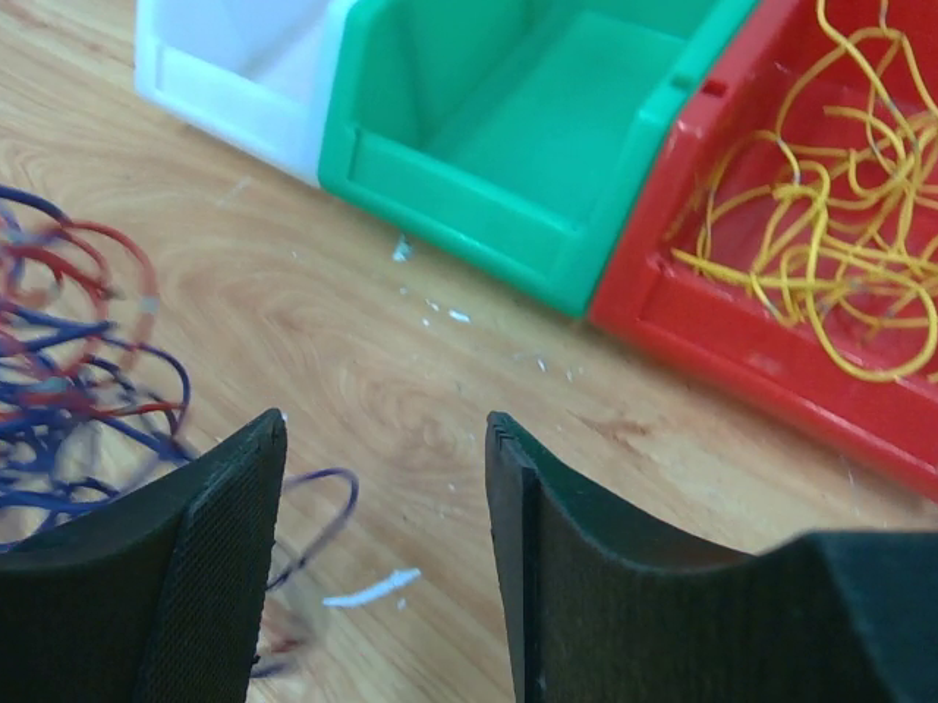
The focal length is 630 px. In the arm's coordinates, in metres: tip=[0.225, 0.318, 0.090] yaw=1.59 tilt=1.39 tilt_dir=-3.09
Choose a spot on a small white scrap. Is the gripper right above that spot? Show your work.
Small white scrap: pixel (402, 577)
Spot straight below the gripper: (431, 516)
Error right in the image ≈ -0.009 m
Error up in the image ≈ -0.020 m
Image right, in the arm's axes = (cos(yaw), sin(yaw)) = (cos(1.59), sin(1.59)) = (-0.019, 1.000)
Image up, in the arm's axes = (-sin(yaw), cos(yaw)) = (-1.000, -0.019)
Move = error right × image right + error up × image up = -0.009 × (-0.019, 1.000) + (-0.020) × (-1.000, -0.019) = (0.020, -0.009) m
Goal = tip + move = (0.225, 0.318) + (0.020, -0.009) = (0.245, 0.309) m
Distance to move = √(0.020² + (-0.009)²) = 0.022 m
Lined up (within 0.02 m)? 0.022 ≥ 0.02, so no
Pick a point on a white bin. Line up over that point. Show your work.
White bin: pixel (222, 79)
Spot straight below the gripper: (431, 516)
Error right in the image ≈ -0.083 m
Error up in the image ≈ 0.180 m
Image right, in the arm's axes = (cos(yaw), sin(yaw)) = (cos(1.59), sin(1.59)) = (-0.019, 1.000)
Image up, in the arm's axes = (-sin(yaw), cos(yaw)) = (-1.000, -0.019)
Move = error right × image right + error up × image up = -0.083 × (-0.019, 1.000) + 0.180 × (-1.000, -0.019) = (-0.178, -0.086) m
Goal = tip + move = (0.225, 0.318) + (-0.178, -0.086) = (0.047, 0.232) m
Distance to move = √((-0.178)² + (-0.086)²) = 0.198 m
Lined up before the move (within 0.02 m)? 0.198 ≥ 0.02, so no
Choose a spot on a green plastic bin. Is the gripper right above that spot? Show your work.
Green plastic bin: pixel (510, 98)
Spot straight below the gripper: (431, 516)
Error right in the image ≈ 0.042 m
Error up in the image ≈ 0.193 m
Image right, in the arm's axes = (cos(yaw), sin(yaw)) = (cos(1.59), sin(1.59)) = (-0.019, 1.000)
Image up, in the arm's axes = (-sin(yaw), cos(yaw)) = (-1.000, -0.019)
Move = error right × image right + error up × image up = 0.042 × (-0.019, 1.000) + 0.193 × (-1.000, -0.019) = (-0.194, 0.038) m
Goal = tip + move = (0.225, 0.318) + (-0.194, 0.038) = (0.031, 0.356) m
Distance to move = √((-0.194)² + 0.038²) = 0.198 m
Lined up (within 0.02 m)? 0.198 ≥ 0.02, so no
